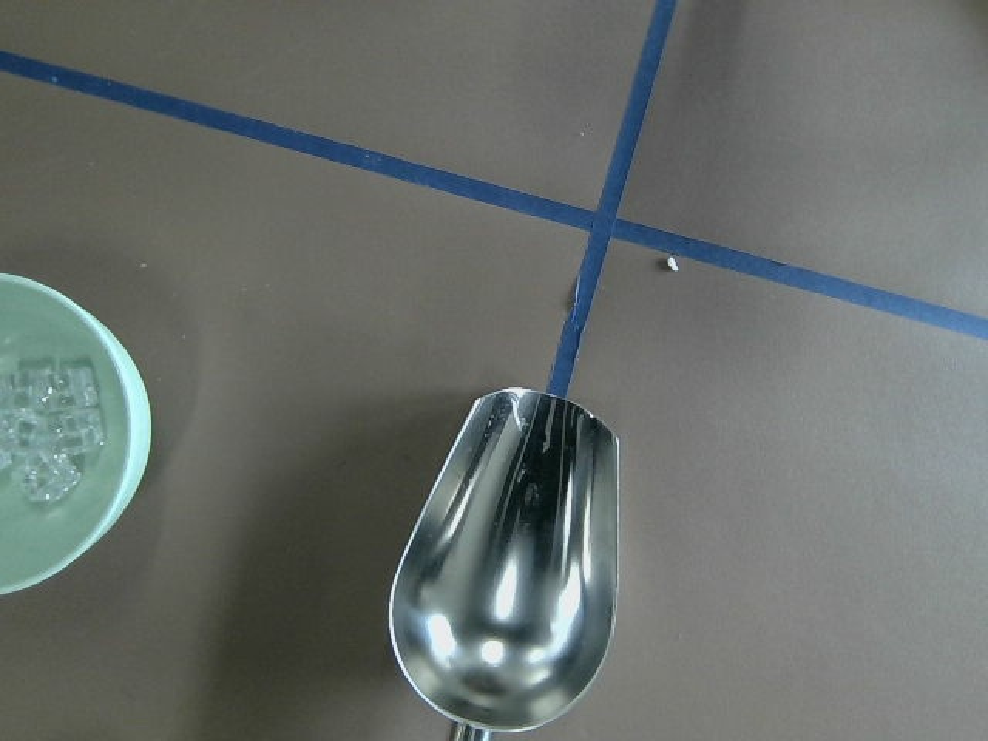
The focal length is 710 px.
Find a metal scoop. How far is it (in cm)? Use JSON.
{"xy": [502, 605], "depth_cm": 32.0}
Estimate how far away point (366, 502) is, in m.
0.350
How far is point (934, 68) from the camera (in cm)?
36.1
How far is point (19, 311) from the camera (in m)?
0.335
